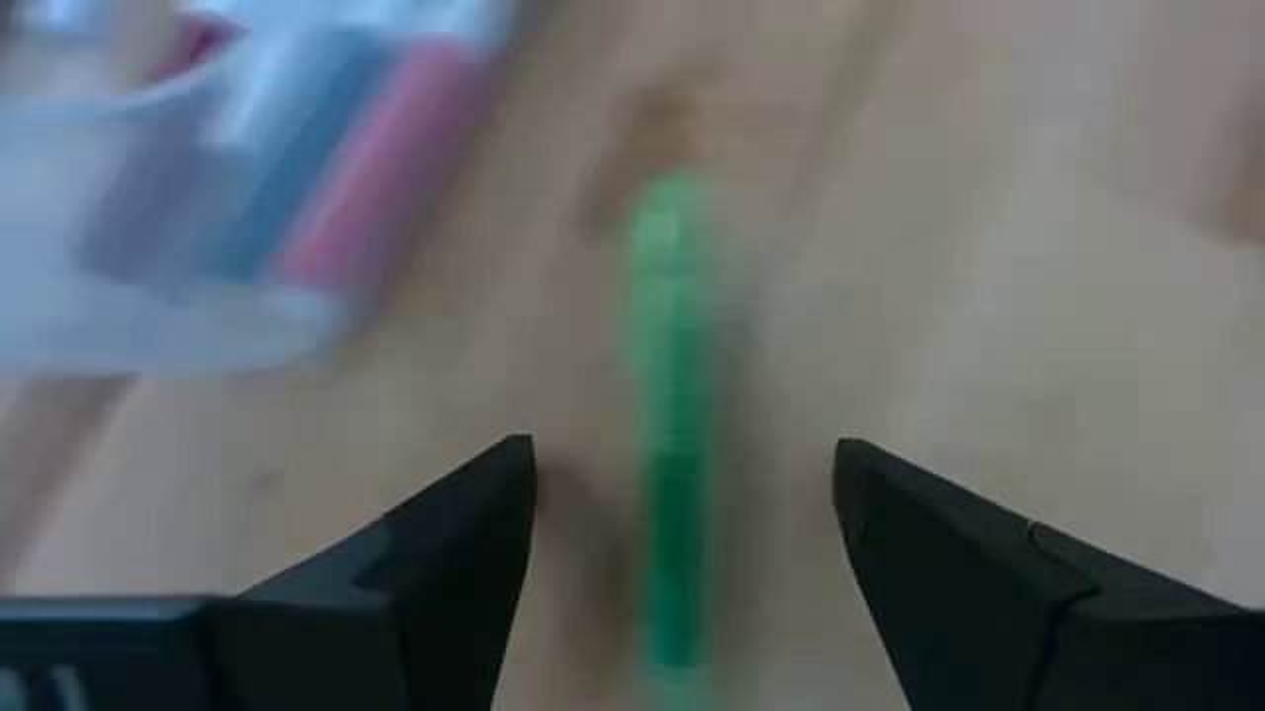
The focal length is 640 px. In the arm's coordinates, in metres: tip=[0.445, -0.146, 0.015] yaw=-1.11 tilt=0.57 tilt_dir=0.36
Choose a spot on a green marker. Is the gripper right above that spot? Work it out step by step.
Green marker: at (673, 395)
Where the gripper would land: (696, 474)
Gap right in the picture ≈ -0.005 m
Gap up in the picture ≈ 0.013 m
Picture right, in the arm's axes = (cos(yaw), sin(yaw)) = (cos(-1.11), sin(-1.11)) = (0.445, -0.896)
Picture up, in the arm's axes = (-sin(yaw), cos(yaw)) = (0.896, 0.445)
Move = gap right × picture right + gap up × picture up = -0.005 × (0.445, -0.896) + 0.013 × (0.896, 0.445) = (0.009, 0.010) m
New position = tip + move = (0.445, -0.146) + (0.009, 0.010) = (0.454, -0.136) m
Length of the move = √(0.009² + 0.010²) = 0.013 m
Lined up (within 0.02 m)? 0.013 < 0.02, so yes
